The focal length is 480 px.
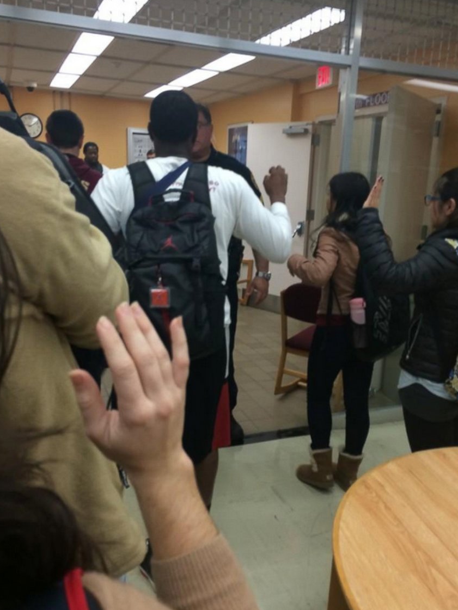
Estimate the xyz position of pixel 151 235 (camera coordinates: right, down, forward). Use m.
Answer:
(-0.23, -0.20, 1.40)

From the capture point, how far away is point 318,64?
7.80 feet

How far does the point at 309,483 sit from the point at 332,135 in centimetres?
356

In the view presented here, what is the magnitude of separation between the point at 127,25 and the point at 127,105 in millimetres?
7831

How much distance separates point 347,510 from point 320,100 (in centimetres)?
603

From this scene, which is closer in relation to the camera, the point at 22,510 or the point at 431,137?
the point at 22,510

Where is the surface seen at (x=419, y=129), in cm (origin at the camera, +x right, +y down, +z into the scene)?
(118, -109, 299)

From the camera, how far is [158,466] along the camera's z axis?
0.48 metres

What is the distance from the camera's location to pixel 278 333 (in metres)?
4.67

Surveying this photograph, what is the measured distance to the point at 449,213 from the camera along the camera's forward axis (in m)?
1.64

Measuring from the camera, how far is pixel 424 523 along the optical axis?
42.7 inches

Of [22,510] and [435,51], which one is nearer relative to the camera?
[22,510]

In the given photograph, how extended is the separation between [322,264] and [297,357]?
2.05 meters

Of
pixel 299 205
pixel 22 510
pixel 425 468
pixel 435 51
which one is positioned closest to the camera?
pixel 22 510

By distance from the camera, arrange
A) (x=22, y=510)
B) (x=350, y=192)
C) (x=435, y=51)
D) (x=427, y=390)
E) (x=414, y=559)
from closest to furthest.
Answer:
(x=22, y=510), (x=414, y=559), (x=427, y=390), (x=350, y=192), (x=435, y=51)

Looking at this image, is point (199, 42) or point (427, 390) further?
point (199, 42)

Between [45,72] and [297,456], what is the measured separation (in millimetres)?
6475

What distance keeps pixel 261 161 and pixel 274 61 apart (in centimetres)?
111

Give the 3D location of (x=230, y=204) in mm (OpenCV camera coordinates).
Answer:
(5, -321, 1542)

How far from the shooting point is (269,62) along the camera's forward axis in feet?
18.0

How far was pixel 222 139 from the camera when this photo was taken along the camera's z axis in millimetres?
8918

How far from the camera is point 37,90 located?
8.35 metres

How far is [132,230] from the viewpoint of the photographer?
1413 mm
